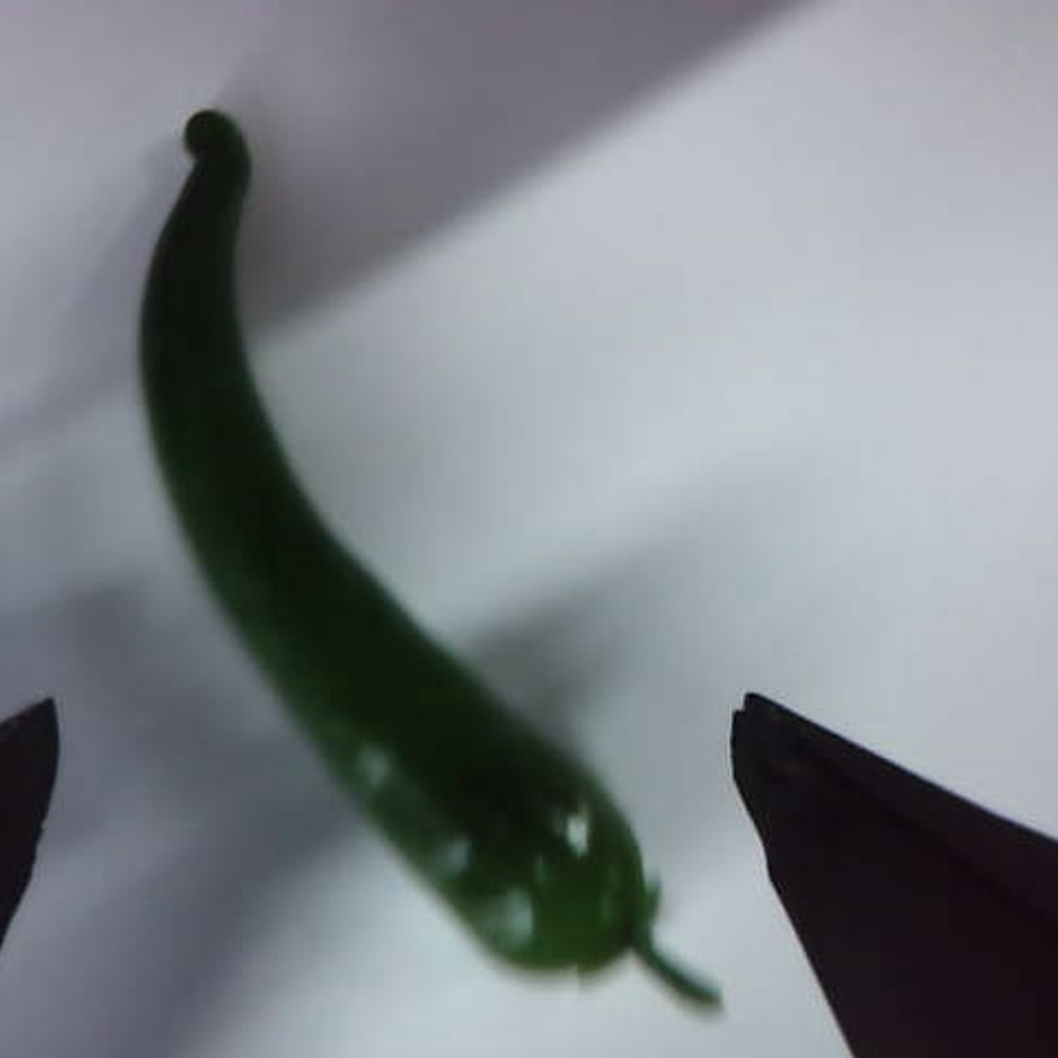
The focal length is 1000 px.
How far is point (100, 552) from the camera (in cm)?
19.3
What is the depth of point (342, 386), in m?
0.199
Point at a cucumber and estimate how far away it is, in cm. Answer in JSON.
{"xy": [364, 640], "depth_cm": 16.3}
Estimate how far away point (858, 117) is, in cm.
21.7
